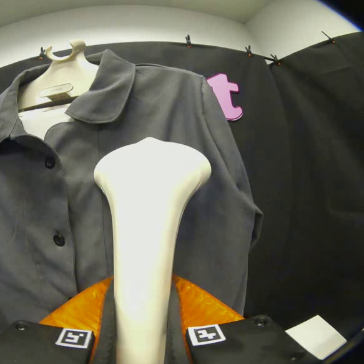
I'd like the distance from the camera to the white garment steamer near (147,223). Approx. 0.117 m
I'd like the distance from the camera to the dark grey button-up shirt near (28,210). Approx. 0.184 m
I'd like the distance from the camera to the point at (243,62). Approx. 0.972 m
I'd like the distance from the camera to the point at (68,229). Approx. 0.184 m
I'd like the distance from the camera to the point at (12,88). Approx. 0.181 m
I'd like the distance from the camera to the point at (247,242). Approx. 0.204 m
